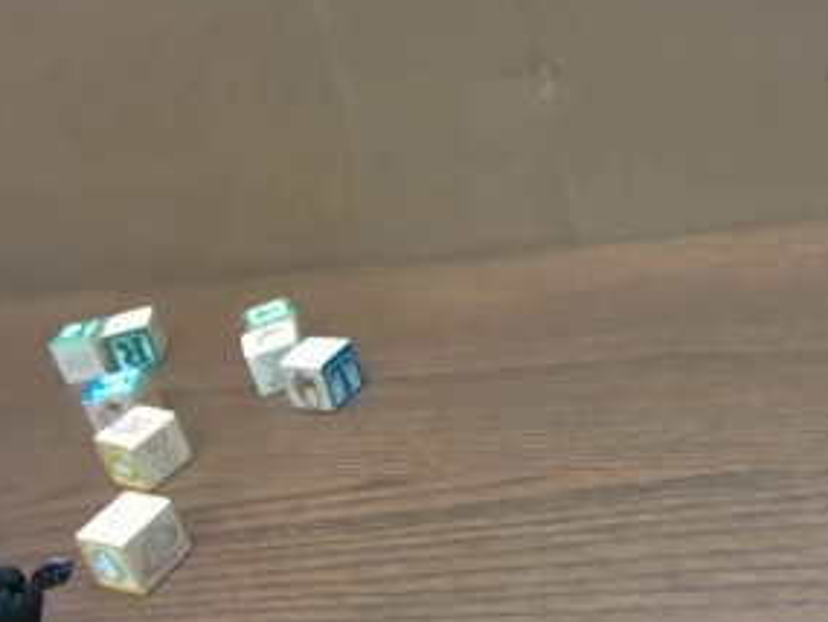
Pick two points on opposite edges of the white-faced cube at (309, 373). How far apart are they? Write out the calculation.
Physical size ≈ 4.1 cm
Edges: (283, 373), (358, 373)
Size in pixels = 358 - 283 = 75 px
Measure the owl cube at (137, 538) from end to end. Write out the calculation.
Physical size ≈ 4.4 cm
Edges: (97, 579), (173, 503)
Size in pixels = √((173 - 97)² + (579 - 503)²) = 107 px
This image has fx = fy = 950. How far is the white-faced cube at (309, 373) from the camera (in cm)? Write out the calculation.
Distance from the camera = focal length × physical size / size in pixels = 950 × 4.1 / 75 = 51.9 cm
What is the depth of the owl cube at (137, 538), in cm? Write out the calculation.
Distance from the camera = focal length × physical size / size in pixels = 950 × 4.4 / 107 = 39.1 cm
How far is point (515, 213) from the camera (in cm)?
65.6
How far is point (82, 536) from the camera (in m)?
0.41
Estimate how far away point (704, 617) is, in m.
0.33
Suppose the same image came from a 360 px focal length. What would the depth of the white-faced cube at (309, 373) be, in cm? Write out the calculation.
Distance from the camera = focal length × physical size / size in pixels = 360 × 4.1 / 75 = 19.7 cm
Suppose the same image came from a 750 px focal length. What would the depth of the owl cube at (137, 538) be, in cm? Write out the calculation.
Distance from the camera = focal length × physical size / size in pixels = 750 × 4.4 / 107 = 30.8 cm
